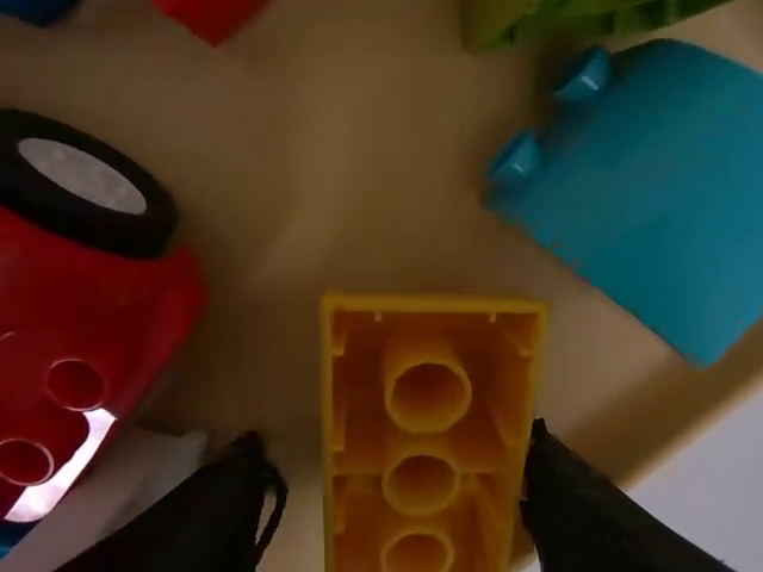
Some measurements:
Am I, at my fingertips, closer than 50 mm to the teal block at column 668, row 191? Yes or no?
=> No
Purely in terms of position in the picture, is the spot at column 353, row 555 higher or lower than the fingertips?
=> Lower
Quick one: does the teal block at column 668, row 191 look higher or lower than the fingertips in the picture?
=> Higher
